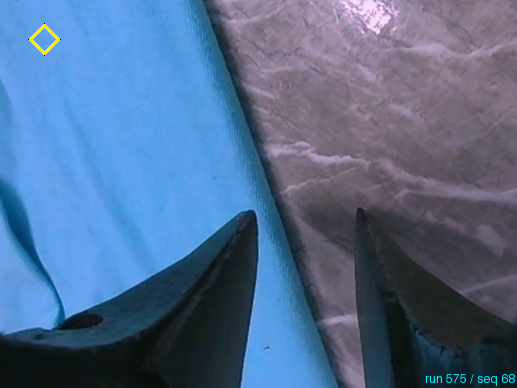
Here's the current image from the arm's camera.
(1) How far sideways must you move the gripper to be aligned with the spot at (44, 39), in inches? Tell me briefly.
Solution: About 3.6 inches left, I think.
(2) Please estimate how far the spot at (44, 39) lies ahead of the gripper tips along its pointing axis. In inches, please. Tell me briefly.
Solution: About 2.6 inches, forward only.
